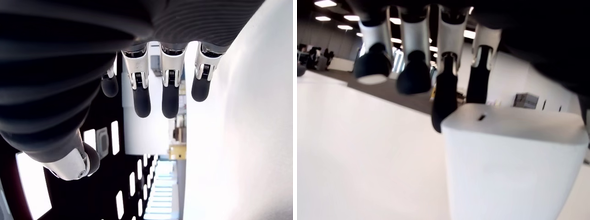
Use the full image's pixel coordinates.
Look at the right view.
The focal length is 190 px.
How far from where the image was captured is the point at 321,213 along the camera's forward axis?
94mm

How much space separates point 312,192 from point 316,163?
0.05 meters

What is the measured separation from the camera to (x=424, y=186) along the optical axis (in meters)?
0.19

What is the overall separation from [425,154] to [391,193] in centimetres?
12.9

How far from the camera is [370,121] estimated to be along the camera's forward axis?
1.152ft

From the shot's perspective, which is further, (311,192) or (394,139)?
(394,139)

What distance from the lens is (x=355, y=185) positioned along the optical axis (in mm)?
149

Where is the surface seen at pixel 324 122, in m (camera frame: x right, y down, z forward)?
(-0.187, 0.019, 0.254)

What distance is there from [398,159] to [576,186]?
344mm

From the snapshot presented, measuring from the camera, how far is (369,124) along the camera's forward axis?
32.9cm

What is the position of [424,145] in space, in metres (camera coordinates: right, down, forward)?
(-0.032, 0.059, 0.321)

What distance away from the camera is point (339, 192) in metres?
0.13

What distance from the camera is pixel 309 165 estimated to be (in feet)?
0.46

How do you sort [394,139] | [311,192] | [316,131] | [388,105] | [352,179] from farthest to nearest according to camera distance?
1. [388,105]
2. [394,139]
3. [316,131]
4. [352,179]
5. [311,192]

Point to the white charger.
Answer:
(512,160)

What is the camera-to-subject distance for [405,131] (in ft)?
1.20

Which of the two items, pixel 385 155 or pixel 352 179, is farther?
pixel 385 155

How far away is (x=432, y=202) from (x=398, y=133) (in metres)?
0.19
